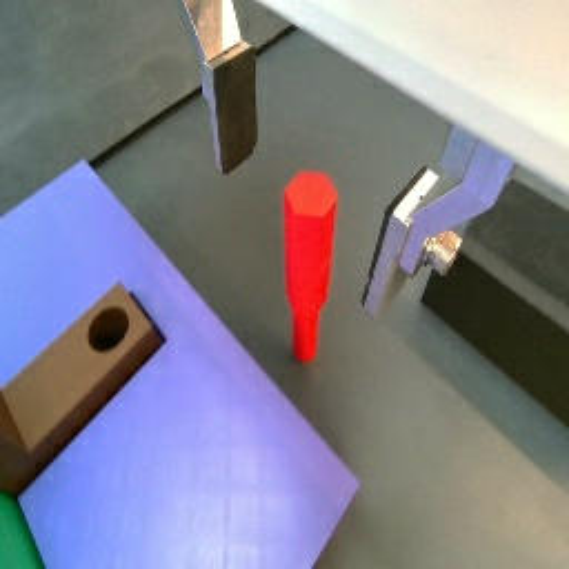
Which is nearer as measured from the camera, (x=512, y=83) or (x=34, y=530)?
(x=512, y=83)

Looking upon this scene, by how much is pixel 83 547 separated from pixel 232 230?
0.18 metres

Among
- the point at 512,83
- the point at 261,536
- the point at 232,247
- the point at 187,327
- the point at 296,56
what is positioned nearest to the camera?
the point at 512,83

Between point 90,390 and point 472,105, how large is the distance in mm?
155

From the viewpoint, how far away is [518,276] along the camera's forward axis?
23.8 cm

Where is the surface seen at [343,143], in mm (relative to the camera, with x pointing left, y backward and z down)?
(-60, -320, -99)

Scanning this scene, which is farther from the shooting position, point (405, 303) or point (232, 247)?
point (232, 247)

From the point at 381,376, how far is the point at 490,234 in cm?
11.7

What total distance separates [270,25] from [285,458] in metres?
0.38

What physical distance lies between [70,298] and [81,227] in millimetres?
40

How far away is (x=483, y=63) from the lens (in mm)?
61

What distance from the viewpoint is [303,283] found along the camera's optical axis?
0.546 feet

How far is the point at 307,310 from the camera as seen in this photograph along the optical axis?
180 mm

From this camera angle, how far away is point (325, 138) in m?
0.32

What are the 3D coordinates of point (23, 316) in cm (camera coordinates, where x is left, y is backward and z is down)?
(13.2, -17.9, 1.2)

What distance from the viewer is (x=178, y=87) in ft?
1.14

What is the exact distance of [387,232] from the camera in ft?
0.38

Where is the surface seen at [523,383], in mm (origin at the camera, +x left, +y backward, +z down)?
(-145, -204, 43)

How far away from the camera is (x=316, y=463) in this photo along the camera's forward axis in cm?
14.1

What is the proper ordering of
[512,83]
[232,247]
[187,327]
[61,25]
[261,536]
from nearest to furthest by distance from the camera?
[512,83] < [261,536] < [187,327] < [232,247] < [61,25]

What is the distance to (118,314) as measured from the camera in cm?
17.1

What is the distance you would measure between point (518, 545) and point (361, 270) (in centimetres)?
14.6

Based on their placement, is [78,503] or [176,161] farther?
[176,161]
